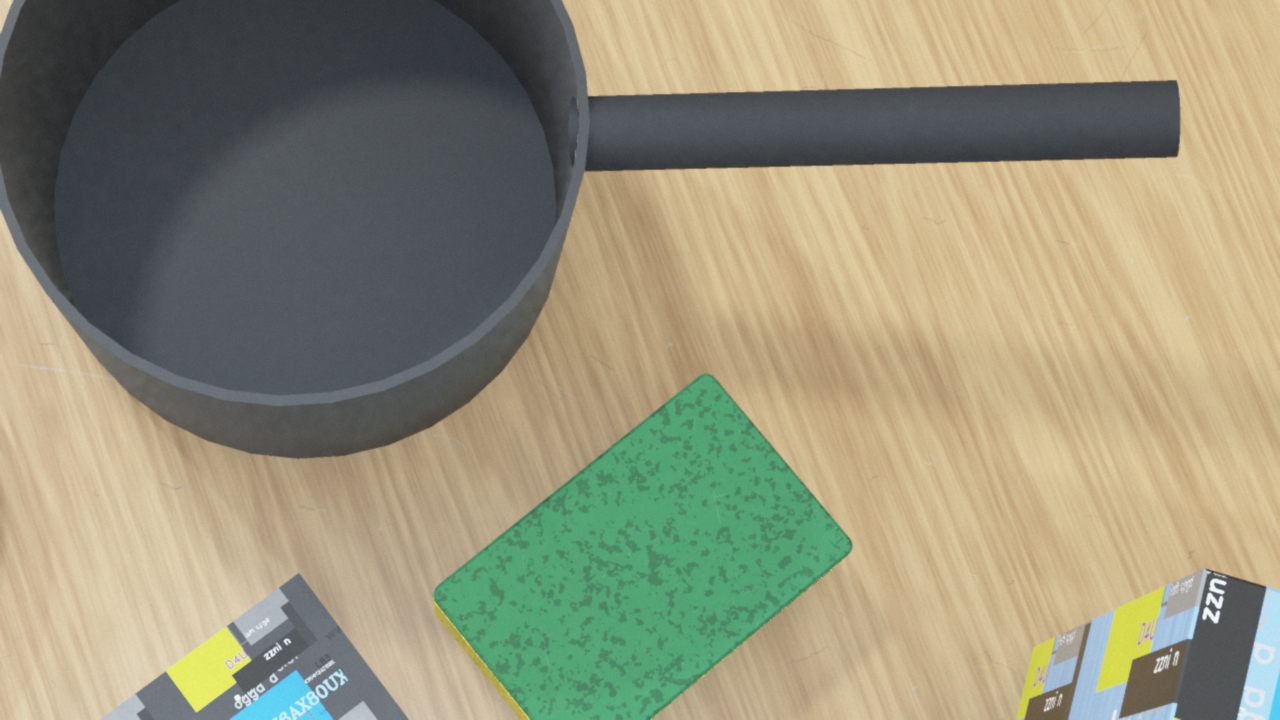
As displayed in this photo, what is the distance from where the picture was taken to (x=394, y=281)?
0.794 m

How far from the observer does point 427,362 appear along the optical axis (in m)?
0.697

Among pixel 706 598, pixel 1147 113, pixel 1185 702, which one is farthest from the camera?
pixel 706 598

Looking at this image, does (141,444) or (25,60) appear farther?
(141,444)

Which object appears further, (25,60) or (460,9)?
(460,9)

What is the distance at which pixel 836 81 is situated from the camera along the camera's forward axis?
825 millimetres

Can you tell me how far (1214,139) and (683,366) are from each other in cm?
19.5

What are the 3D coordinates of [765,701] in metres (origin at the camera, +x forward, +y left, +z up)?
(0.778, -0.039, -0.106)

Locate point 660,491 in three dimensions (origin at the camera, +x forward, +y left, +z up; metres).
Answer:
(0.752, -0.006, -0.039)

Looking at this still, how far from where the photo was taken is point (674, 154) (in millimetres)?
716

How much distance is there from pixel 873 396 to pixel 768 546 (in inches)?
3.03

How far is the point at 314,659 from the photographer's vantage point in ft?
2.415

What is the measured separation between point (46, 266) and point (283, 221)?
0.089 meters

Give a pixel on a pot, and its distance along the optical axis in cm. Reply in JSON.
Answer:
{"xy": [393, 188], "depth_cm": 80.1}

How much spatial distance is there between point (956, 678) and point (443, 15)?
26.9 cm

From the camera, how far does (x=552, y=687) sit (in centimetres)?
73.7

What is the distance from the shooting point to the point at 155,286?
31.03 inches

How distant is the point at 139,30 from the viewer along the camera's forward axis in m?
0.806
